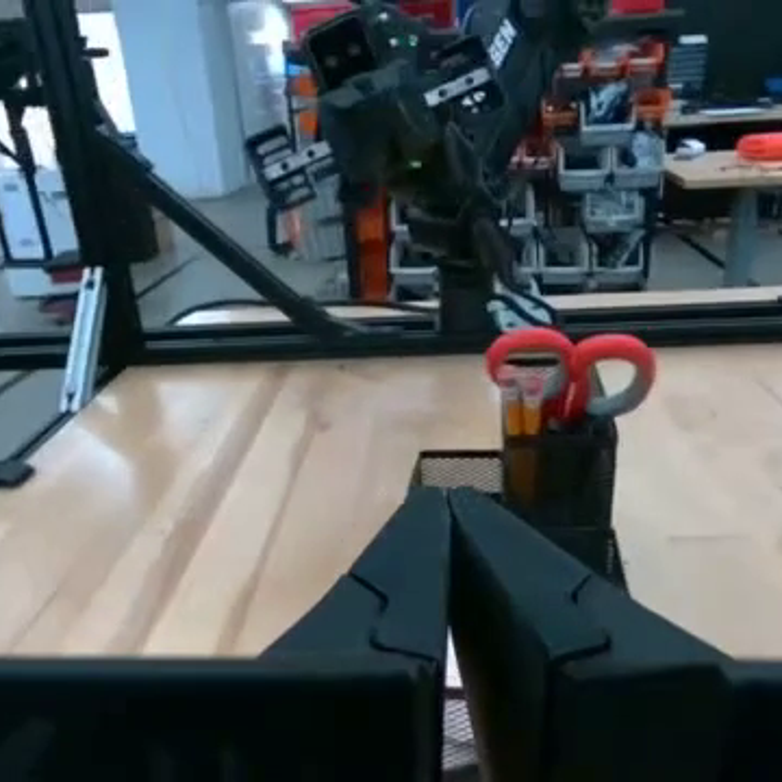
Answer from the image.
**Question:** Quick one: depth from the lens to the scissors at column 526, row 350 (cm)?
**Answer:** About 30.1 centimetres

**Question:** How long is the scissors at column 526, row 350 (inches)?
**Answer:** About 2.7 inches

